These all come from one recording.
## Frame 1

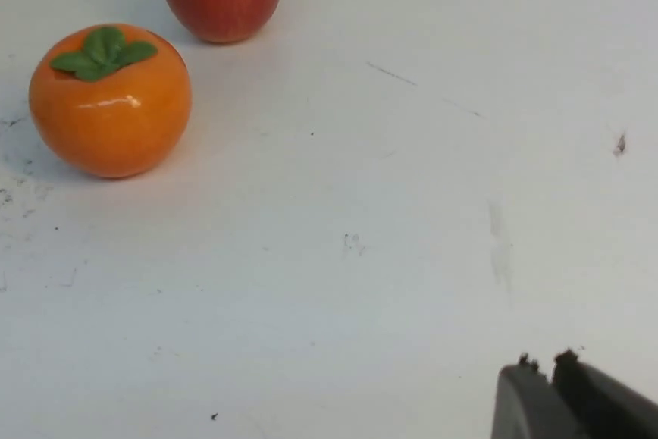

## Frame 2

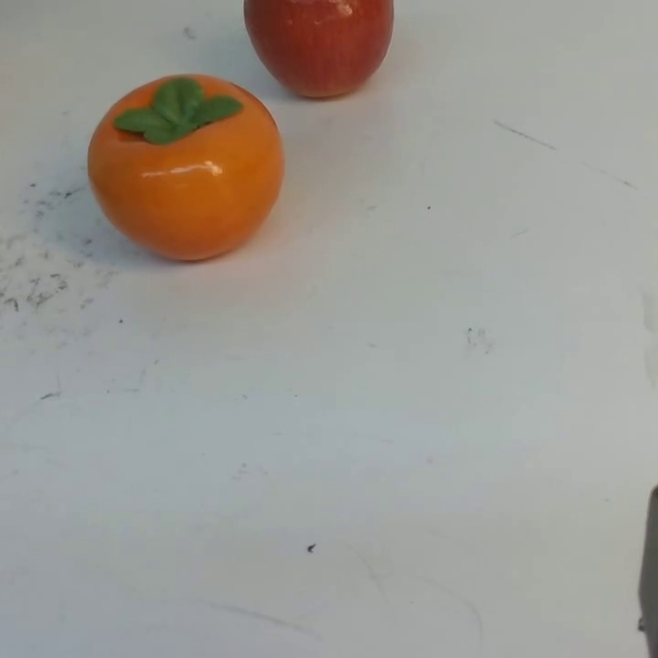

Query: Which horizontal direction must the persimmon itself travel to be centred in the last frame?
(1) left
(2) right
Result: (2)
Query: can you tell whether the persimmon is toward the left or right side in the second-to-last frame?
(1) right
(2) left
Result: (2)
